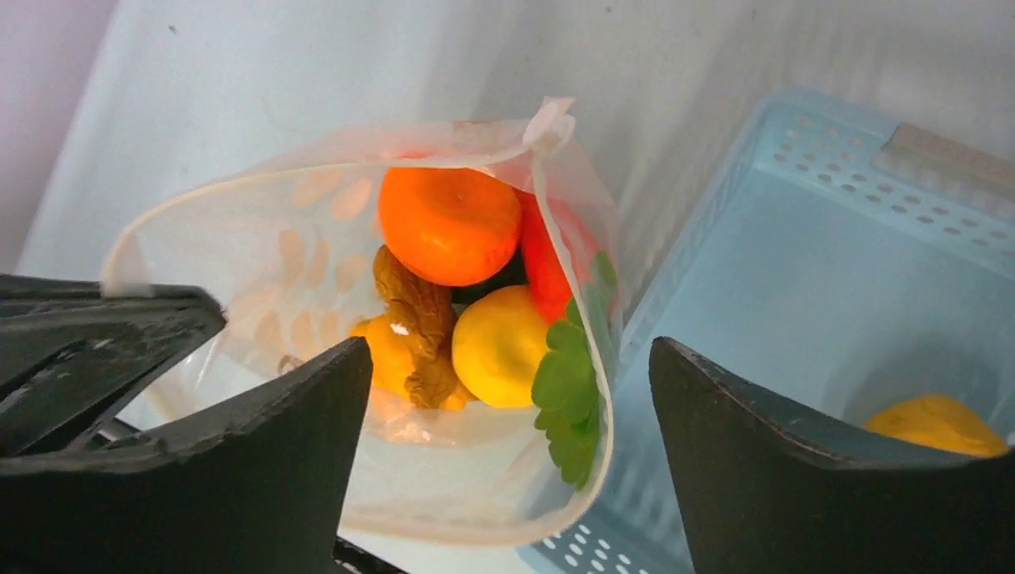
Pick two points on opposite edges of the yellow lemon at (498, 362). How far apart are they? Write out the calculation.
Physical size ≈ 6.7 cm
Opposite edges: (496, 407), (504, 287)
Apparent size = √((504 − 496)² + (407 − 287)²) = 120 px
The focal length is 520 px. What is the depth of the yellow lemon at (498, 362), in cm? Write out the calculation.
Depth = focal length × physical size / apparent size = 520 × 6.7 / 120 = 29.0 cm
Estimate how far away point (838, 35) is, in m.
0.347
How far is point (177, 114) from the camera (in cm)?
50.2
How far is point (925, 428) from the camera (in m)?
0.265
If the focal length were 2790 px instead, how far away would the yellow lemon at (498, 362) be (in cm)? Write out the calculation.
Depth = focal length × physical size / apparent size = 2790 × 6.7 / 120 = 155.8 cm
